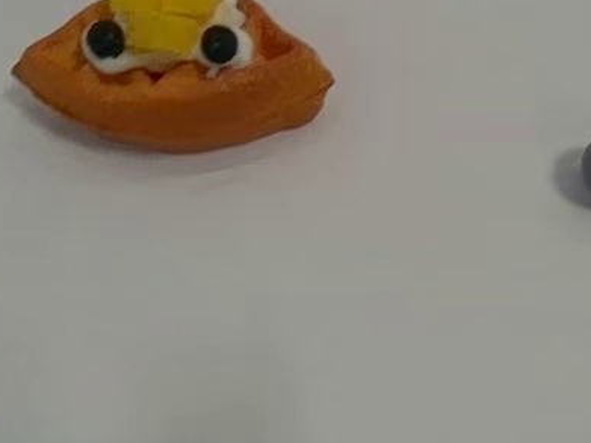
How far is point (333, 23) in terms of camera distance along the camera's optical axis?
381 mm

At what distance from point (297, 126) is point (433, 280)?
0.077 meters

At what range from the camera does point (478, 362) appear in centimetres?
30.8

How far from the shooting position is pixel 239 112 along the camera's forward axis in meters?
0.335

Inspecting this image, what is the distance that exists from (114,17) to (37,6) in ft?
0.273

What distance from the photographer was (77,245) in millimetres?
346

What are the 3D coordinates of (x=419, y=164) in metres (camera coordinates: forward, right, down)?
(0.345, 0.043, -0.020)

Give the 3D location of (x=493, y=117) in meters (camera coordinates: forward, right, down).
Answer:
(0.351, 0.070, -0.037)

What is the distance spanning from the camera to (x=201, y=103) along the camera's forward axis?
328 mm

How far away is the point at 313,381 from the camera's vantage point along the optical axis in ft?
1.022

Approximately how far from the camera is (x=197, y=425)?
0.308 m

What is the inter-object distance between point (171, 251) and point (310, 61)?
8.1 cm

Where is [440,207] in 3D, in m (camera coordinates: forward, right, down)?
(0.336, 0.049, -0.005)

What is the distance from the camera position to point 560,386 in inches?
11.85

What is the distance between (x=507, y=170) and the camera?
1.114ft

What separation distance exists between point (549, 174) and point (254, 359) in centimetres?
11.9

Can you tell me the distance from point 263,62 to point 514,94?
0.307 ft

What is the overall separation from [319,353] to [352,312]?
1.8 centimetres
